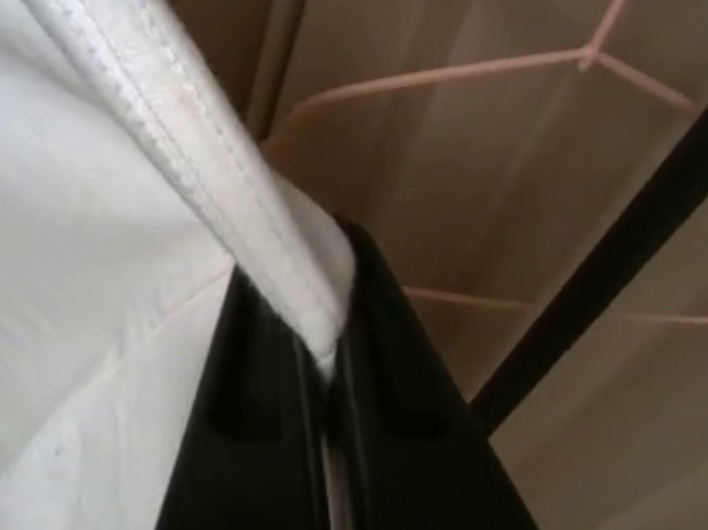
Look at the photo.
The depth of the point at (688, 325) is 718 mm.
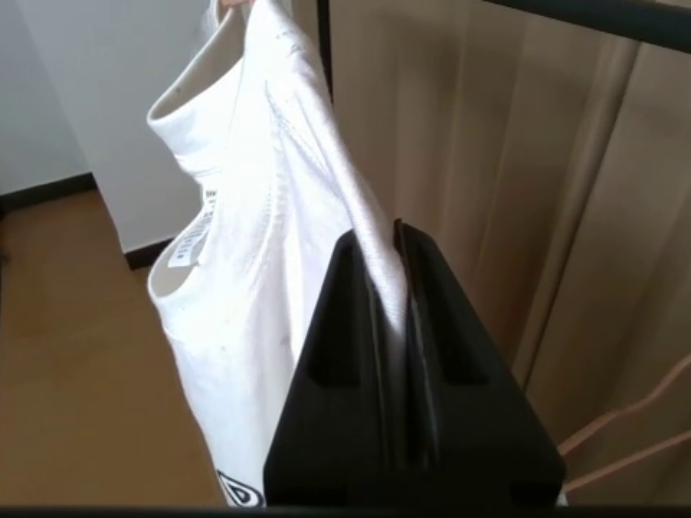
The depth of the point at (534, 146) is 812 mm.
